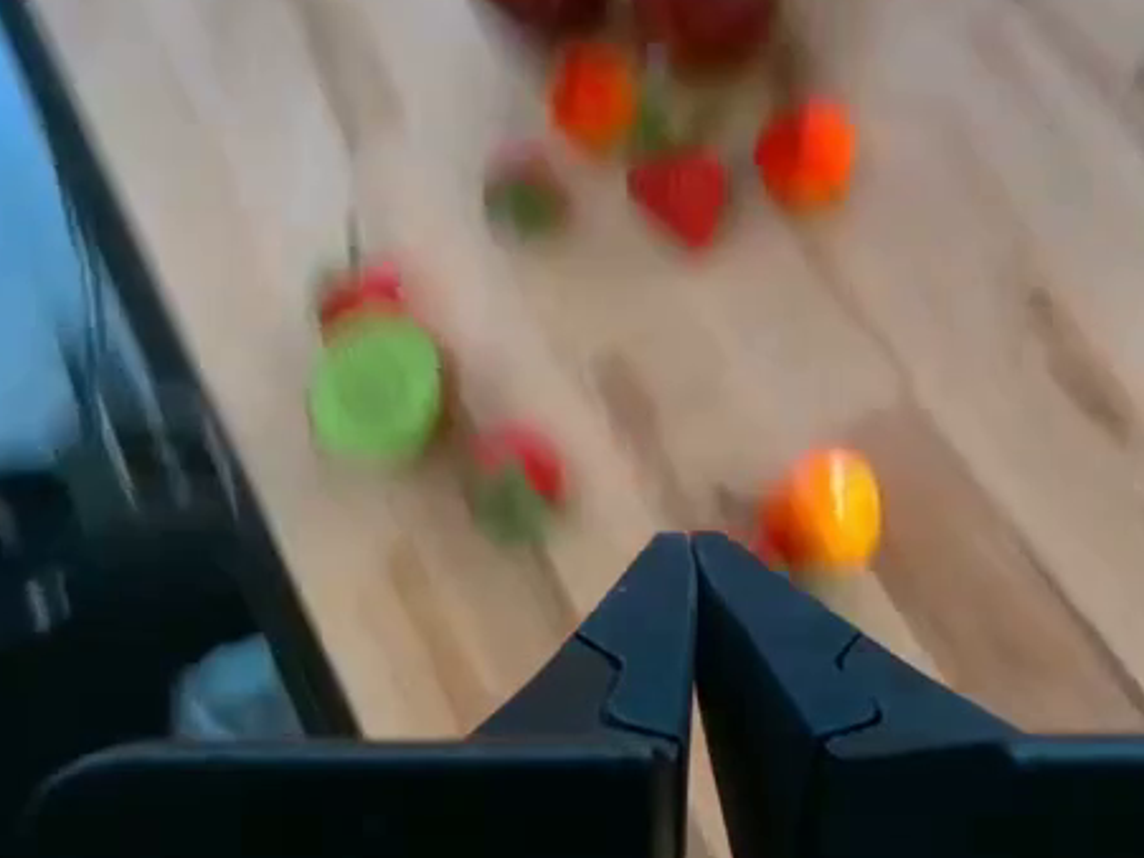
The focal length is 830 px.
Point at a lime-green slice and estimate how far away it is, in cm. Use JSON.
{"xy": [376, 387], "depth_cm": 26.7}
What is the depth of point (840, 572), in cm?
23.6
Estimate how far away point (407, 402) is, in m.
0.265
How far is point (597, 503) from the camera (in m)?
0.275
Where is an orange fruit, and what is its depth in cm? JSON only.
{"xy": [828, 506], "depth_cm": 23.0}
